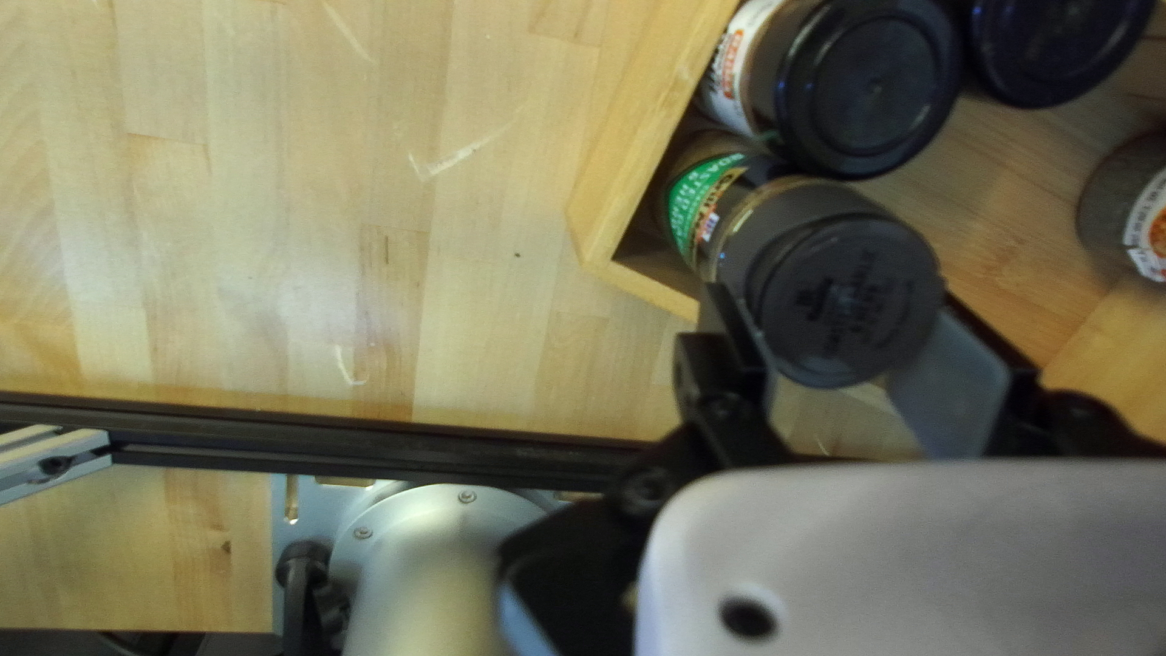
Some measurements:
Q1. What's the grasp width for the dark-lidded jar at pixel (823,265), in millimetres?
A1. Approx. 35 millimetres

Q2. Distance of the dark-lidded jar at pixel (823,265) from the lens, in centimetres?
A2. Approx. 13.4 centimetres

